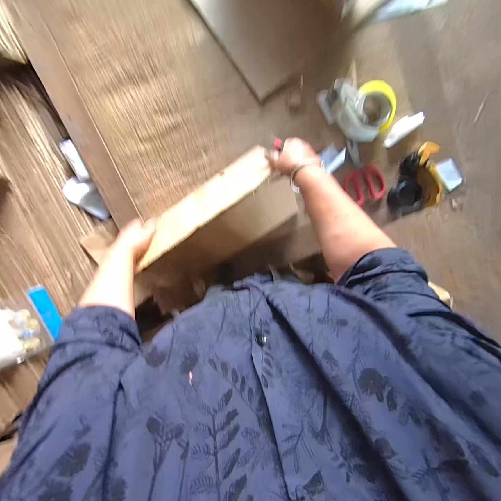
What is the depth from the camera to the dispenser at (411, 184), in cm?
60.5
